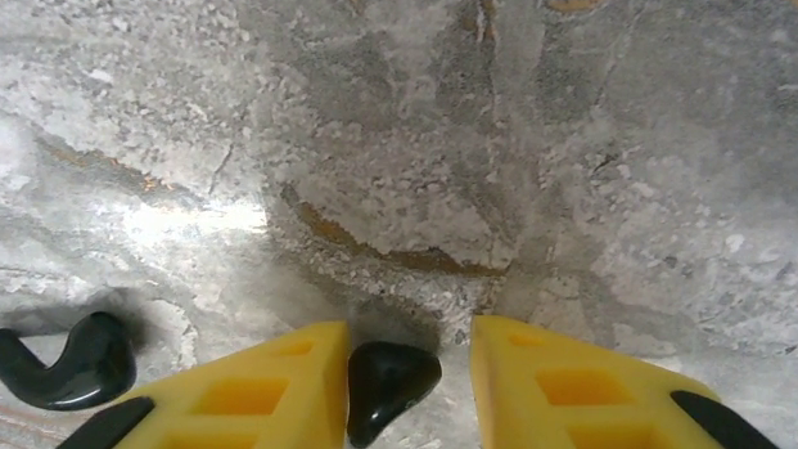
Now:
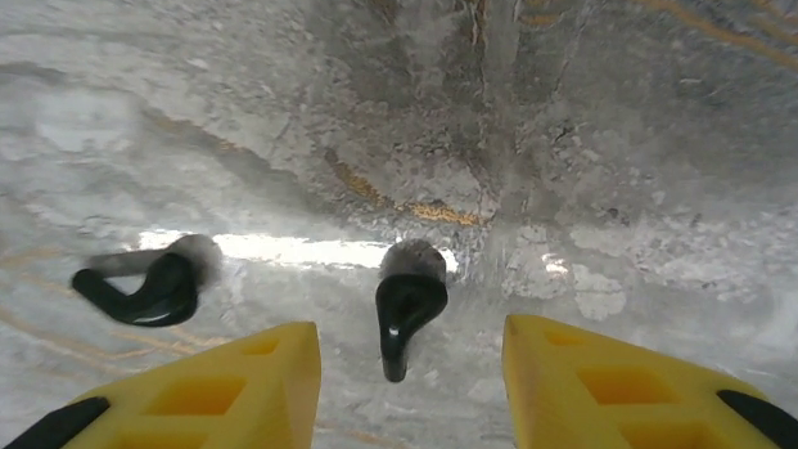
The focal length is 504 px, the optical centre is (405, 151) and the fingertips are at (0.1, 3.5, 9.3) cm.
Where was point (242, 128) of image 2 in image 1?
[169, 159]
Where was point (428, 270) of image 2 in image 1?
[424, 331]
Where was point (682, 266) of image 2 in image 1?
[761, 327]
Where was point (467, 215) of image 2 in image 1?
[473, 265]
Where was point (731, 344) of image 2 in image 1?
out of view
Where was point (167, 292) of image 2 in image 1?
[97, 358]
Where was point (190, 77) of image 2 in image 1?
[93, 95]
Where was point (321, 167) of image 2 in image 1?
[278, 208]
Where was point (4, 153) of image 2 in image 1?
out of view
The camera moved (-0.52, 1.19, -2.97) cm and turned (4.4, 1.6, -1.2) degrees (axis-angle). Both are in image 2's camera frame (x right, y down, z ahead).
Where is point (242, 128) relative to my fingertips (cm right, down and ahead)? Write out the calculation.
In image 1: (169, 159)
Lens distortion: small
Without the rotation = (169, 159) rotated by (-4.4, -1.6, 1.2) degrees = (150, 193)
Shift in x = 150 − 242 = -92 px
Pixels from centre = 150 − 405 = -255 px
Depth = (focal length × move right − pixels from centre × move ahead) ÷ shift = (504 × (-0.52) − (-255) × (-2.97)) ÷ (-92) = (-262.08 − 757.35) ÷ (-92) = -1019.43 ÷ (-92) = 11.1 cm
Right of the camera = (x − centre x) × depth ÷ focal length = (242 − 405) × 11.1 ÷ 504 = -3.6 cm
Down from the camera = (y − centre y) × depth ÷ focal length = (128 − 151) × 11.1 ÷ 504 = -0.5 cm
Offset = (right, down, depth) − fingertips = (-3.6, -0.5, 11.1) − (0.1, 3.5, 9.3) = (-3.7, -4.0, 1.8) cm
Would the fingertips close on that exact spot? no
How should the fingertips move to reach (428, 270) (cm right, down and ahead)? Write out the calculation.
In image 1: (424, 331)
Lens distortion: small
Without the rotation = (424, 331) rotated by (-4.4, -1.6, 1.2) degrees = (406, 376)
Shift in y = 376 − 270 = 106 px
Pixels from centre = 376 − 151 = 225 px
Depth = (focal length × move down − pixels from centre × move ahead) ÷ shift = (504 × 1.19 − 225 × (-2.97)) ÷ 106 = (599.76 − (-668.25)) ÷ 106 = 1268.01 ÷ 106 = 12.0 cm
Right of the camera = (x − centre x) × depth ÷ focal length = (428 − 405) × 12.0 ÷ 504 = 0.5 cm
Down from the camera = (y − centre y) × depth ÷ focal length = (270 − 151) × 12.0 ÷ 504 = 2.8 cm
Offset = (right, down, depth) − fingertips = (0.5, 2.8, 12.0) − (0.1, 3.5, 9.3) = (0.4, -0.7, 2.7) cm
Would the fingertips close on that exact spot? no
